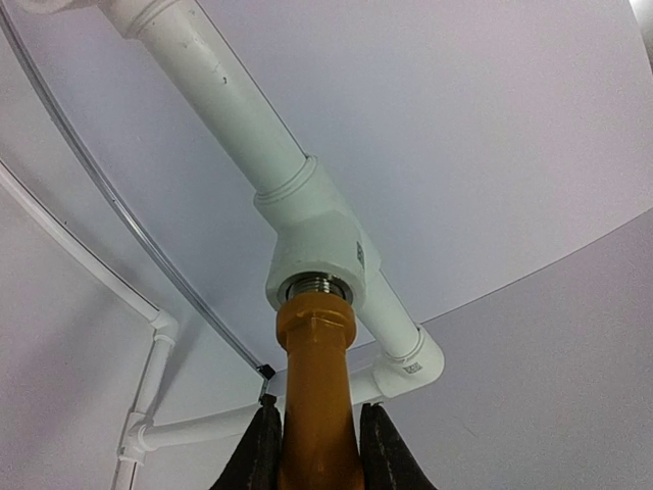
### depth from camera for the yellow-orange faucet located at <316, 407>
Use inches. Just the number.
3.1

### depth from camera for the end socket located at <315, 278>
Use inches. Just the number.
4.7

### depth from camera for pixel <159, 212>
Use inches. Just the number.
22.3

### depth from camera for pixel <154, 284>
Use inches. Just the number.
21.3

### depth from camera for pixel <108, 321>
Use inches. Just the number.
16.9

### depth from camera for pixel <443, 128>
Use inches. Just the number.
18.0

